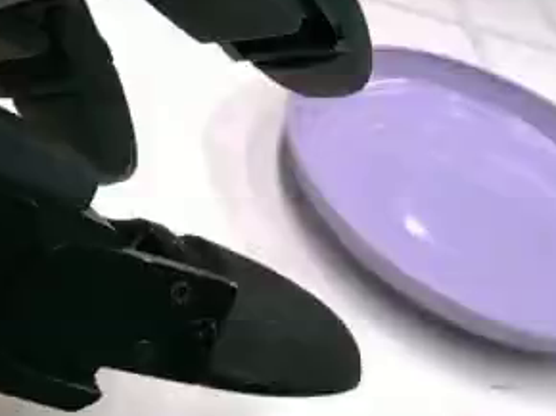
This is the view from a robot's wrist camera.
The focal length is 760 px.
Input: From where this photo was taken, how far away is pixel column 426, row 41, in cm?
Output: 50.1 cm
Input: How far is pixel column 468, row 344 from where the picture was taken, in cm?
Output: 30.4 cm
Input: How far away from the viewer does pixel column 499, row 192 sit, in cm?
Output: 38.4 cm
